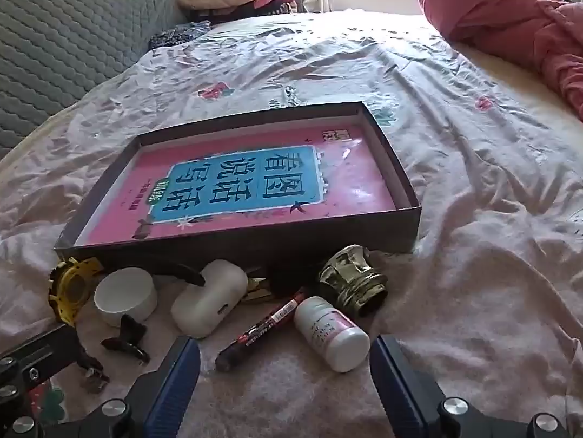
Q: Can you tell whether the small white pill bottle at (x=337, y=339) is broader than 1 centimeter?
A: yes
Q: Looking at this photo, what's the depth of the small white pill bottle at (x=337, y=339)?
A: about 17.0 centimeters
